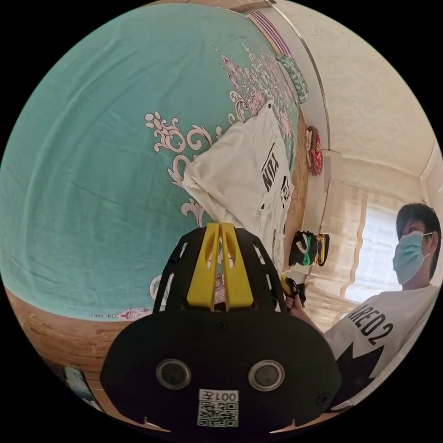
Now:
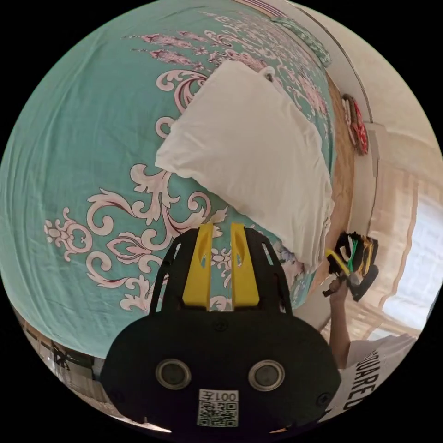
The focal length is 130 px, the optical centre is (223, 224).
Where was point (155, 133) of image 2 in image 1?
[227, 118]
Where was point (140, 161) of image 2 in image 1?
[220, 126]
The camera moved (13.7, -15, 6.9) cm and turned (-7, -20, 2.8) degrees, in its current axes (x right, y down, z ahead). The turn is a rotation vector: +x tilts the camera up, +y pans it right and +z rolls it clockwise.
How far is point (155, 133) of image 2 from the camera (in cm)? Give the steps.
Match in image 1: (227, 118)
Lens distortion: too large to triangulate
Estimated depth ≈ 10.5 cm
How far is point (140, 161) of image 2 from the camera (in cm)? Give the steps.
Match in image 1: (220, 126)
Lens distortion: too large to triangulate
Estimated depth ≈ 10.7 cm
